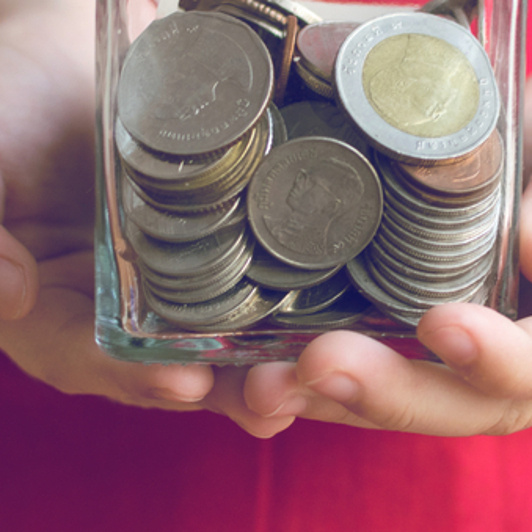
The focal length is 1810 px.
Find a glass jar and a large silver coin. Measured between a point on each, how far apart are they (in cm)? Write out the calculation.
Glass jar: pixel (303, 69), depth ≈ 27.2 cm
Large silver coin: pixel (418, 87), depth ≈ 26.5 cm
Gap in the image plane ≈ 1.7 cm
Depth gap = 27.2 - 26.5 = 0.7 cm
Total distance = sqrt(gap in the image plane^2 + depth gap^2) = sqrt(1.7^2 + 0.7^2) = 1.8 cm
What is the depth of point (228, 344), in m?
0.270
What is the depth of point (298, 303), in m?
0.271
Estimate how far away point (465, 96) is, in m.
0.267
